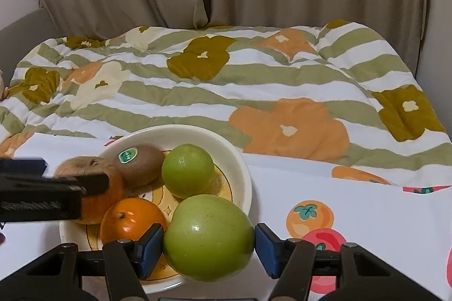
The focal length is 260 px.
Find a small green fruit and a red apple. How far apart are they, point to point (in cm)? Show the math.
Small green fruit: pixel (188, 171), depth ≈ 23.8 cm
Red apple: pixel (89, 166), depth ≈ 22.9 cm
Difference across the image ≈ 9.5 cm
Depth difference = 23.8 - 22.9 = 0.9 cm
Straight-line distance = √(difference across the image² + depth difference²) = √(9.5² + 0.9²) = 9.5 cm
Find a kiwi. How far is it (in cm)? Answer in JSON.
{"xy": [141, 162], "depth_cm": 26.3}
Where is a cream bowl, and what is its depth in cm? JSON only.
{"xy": [243, 176], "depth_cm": 23.6}
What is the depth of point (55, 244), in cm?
25.5
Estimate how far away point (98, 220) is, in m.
0.222
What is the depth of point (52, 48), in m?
1.102
